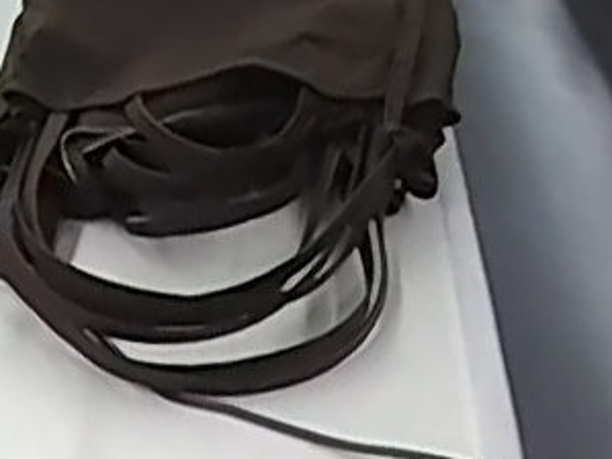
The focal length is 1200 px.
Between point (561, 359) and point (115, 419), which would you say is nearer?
point (115, 419)

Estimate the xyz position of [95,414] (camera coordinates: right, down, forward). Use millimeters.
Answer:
(-133, 117, 747)

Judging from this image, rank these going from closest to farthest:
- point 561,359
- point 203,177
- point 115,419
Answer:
point 115,419 → point 203,177 → point 561,359

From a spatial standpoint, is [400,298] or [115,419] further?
[400,298]

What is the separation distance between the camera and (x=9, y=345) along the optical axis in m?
0.799

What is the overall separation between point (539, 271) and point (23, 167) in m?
1.263

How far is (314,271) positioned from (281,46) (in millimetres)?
235

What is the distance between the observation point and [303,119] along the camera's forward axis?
0.916 metres

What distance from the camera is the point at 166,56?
984 millimetres

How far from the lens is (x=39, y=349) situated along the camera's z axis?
796 millimetres

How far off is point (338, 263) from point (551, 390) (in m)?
1.100

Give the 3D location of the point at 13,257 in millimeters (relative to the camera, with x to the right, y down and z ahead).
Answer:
(-198, 19, 798)

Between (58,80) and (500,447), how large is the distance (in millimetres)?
457

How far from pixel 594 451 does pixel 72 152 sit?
1.177 meters

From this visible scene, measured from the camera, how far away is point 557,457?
1830mm

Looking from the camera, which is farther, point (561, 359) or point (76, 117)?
point (561, 359)

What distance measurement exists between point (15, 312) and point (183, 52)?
279 millimetres

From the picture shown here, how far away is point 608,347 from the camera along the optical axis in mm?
1931

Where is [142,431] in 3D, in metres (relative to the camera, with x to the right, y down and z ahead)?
(-0.101, 0.124, 0.733)

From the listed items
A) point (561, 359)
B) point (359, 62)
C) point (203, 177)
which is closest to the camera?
point (203, 177)

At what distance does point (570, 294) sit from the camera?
6.517 feet

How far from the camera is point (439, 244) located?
902 millimetres

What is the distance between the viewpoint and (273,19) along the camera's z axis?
1.003 metres
